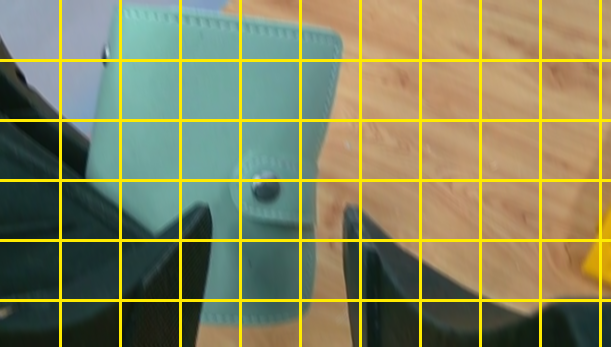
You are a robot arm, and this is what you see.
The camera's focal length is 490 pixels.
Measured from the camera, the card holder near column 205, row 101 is 15.0 centimetres away.
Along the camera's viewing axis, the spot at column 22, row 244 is 14.8 centimetres out.
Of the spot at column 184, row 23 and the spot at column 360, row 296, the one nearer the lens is the spot at column 360, row 296.
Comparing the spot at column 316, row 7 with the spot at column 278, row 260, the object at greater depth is the spot at column 316, row 7.
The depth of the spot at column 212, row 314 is 16.6 centimetres.
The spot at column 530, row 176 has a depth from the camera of 46.0 centimetres.
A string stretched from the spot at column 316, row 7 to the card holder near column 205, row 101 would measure 52.9 centimetres.
